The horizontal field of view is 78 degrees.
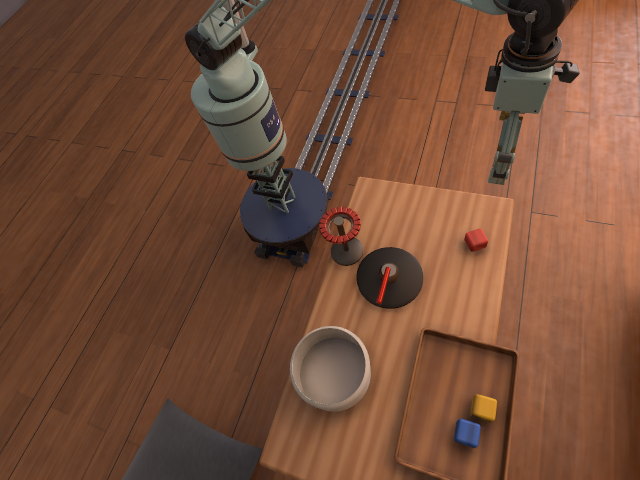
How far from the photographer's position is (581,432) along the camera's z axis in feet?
5.367

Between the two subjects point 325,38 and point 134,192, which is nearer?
point 134,192

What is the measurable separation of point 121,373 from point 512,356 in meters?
1.958

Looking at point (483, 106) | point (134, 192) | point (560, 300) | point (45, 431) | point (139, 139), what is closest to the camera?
point (560, 300)

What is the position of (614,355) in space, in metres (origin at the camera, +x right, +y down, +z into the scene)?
(1.300, 0.510, 1.750)

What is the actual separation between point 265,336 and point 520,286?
52.00 inches

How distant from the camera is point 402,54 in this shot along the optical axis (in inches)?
117.47

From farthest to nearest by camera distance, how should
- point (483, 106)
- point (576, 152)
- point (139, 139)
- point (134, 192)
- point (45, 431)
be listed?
1. point (139, 139)
2. point (134, 192)
3. point (483, 106)
4. point (576, 152)
5. point (45, 431)

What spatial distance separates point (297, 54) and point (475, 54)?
1.362m

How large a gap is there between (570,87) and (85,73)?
3.975m

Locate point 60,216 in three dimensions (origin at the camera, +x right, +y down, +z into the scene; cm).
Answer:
(-184.1, -16.7, 281.2)

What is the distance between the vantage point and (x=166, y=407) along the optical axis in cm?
189.8

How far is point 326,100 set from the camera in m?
2.833

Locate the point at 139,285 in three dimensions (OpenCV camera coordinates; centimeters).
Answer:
(-109.2, 27.5, 239.9)

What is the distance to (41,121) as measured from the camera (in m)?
3.422

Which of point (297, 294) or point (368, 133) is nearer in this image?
point (297, 294)

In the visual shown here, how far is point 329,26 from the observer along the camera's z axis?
10.910 feet

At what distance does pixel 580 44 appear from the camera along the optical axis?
2698 mm

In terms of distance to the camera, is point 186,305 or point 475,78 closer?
point 186,305

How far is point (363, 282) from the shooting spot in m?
1.259

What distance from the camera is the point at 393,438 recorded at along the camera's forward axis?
104.4 cm

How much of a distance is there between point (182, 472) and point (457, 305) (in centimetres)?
136.4

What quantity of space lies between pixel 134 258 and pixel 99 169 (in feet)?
3.072
